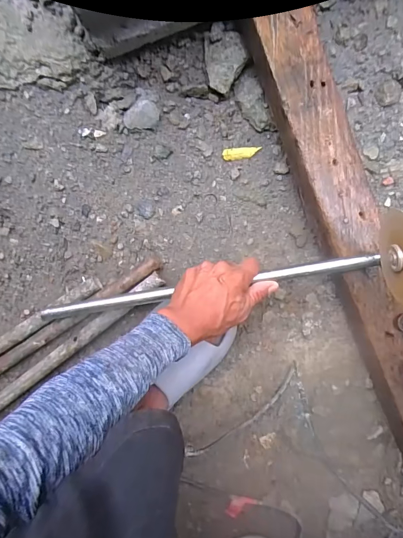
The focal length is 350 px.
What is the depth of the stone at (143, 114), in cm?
50.3
